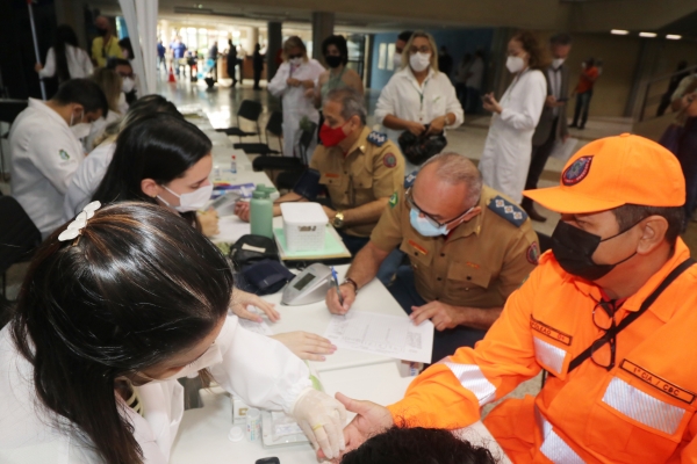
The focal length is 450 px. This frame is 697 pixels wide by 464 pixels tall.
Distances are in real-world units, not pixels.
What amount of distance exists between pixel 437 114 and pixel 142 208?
128 inches

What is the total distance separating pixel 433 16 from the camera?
8805 millimetres

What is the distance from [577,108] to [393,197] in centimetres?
957

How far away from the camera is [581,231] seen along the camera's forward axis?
108cm

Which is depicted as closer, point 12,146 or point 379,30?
point 12,146

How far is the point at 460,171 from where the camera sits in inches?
62.5

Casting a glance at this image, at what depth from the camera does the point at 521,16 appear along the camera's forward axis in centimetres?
946

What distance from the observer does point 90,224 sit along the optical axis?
692 millimetres

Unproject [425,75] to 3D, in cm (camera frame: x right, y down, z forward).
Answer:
(62, -126, 362)

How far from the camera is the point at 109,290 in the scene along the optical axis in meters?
0.64

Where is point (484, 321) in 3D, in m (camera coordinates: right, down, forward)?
(0.53, 0.35, 1.75)

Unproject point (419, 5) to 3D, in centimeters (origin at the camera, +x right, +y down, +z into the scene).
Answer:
(136, -431, 854)

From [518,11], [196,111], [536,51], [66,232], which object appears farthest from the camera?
[518,11]

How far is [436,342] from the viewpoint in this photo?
1767mm

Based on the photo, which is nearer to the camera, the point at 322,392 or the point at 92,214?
the point at 92,214

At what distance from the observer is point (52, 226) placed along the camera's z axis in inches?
104

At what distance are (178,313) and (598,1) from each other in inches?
458

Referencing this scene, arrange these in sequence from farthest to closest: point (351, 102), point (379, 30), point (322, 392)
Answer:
point (379, 30) → point (351, 102) → point (322, 392)

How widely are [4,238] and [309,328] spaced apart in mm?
1247

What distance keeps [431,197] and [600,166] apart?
0.66 m

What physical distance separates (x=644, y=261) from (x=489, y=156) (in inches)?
116

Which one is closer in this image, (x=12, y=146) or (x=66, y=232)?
(x=66, y=232)

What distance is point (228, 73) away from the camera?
1611cm
